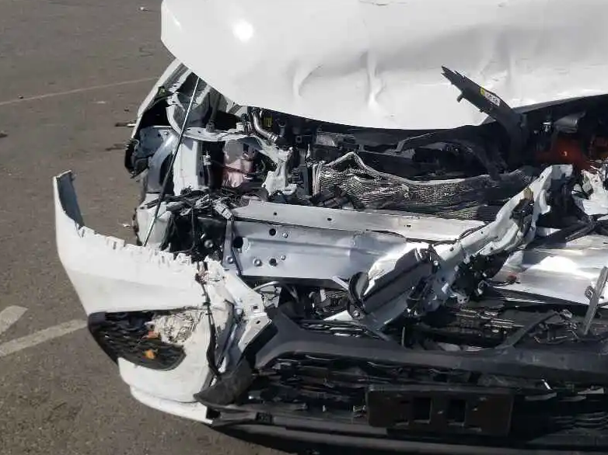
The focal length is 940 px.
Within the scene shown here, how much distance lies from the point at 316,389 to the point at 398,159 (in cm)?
94

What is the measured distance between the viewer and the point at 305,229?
115 inches

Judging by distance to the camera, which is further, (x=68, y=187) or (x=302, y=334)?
(x=68, y=187)

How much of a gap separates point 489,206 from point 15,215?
3.36 meters

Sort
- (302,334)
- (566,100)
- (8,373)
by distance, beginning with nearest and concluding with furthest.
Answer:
(302,334) → (566,100) → (8,373)

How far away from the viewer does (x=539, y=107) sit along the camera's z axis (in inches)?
125

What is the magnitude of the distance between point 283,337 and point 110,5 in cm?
1248

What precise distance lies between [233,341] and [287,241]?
359 millimetres

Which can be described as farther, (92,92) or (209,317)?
(92,92)

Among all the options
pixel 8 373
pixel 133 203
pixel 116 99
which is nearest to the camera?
pixel 8 373

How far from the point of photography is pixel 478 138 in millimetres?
3238

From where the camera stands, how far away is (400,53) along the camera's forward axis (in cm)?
322

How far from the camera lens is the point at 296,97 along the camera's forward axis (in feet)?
10.5

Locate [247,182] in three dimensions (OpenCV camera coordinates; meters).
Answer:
(-0.20, -0.16, 3.42)

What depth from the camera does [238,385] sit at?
8.78 feet

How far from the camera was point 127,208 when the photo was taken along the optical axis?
17.8 feet

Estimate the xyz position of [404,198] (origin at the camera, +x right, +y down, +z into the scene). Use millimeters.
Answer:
(330, -96, 3085)

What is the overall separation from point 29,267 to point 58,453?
173 centimetres

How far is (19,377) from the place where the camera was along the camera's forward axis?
12.3ft

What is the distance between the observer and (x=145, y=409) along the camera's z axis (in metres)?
3.48

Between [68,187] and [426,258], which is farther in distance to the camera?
[68,187]

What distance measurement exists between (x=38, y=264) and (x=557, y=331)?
118 inches

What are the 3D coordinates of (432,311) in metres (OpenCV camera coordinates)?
(0.37, 0.24, 2.72)
